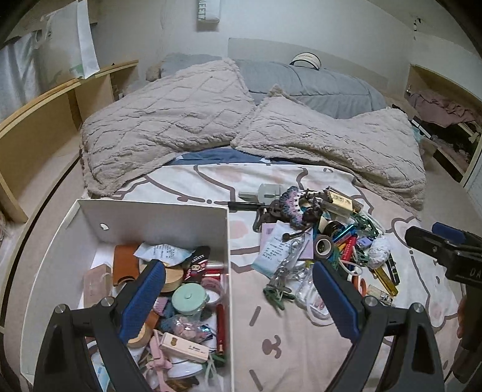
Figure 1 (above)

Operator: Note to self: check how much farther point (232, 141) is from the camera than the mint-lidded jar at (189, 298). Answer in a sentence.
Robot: I'd say 331 millimeters.
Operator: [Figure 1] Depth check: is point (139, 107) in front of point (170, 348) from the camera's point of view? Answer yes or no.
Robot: no
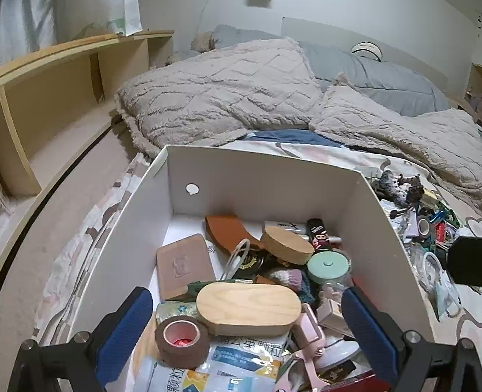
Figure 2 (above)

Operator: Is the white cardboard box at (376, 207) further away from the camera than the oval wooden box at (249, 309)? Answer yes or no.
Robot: yes
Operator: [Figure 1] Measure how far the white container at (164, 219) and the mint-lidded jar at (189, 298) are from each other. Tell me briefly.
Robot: About 121 millimeters apart.
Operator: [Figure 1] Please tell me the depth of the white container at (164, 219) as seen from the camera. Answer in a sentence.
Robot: It's about 267 millimeters away.
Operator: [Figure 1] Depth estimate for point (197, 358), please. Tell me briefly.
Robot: Close to 152 millimeters.
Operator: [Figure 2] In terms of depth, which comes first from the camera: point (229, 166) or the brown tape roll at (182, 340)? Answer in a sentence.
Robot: The brown tape roll at (182, 340) is nearer.
